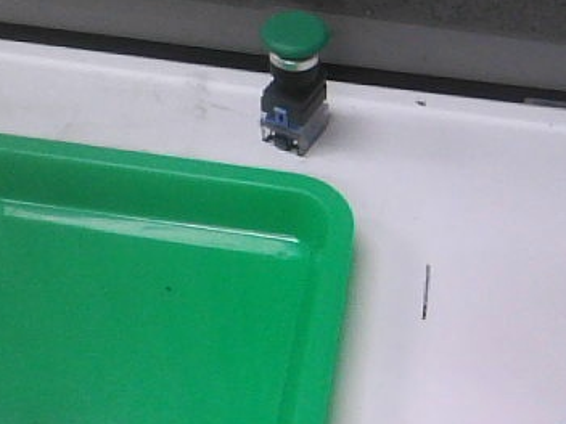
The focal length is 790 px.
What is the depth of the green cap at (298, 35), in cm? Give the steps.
Actual size: about 3.6 cm
Opposite edges: (263, 28), (326, 41)
Apparent size = sqrt((326 - 263)^2 + (41 - 28)^2) = 64 px
Depth = focal length * actual size / apparent size = 790 * 3.6 / 64 = 44.4 cm
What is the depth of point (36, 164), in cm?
43.5
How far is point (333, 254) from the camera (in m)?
0.41
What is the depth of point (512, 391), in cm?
39.9
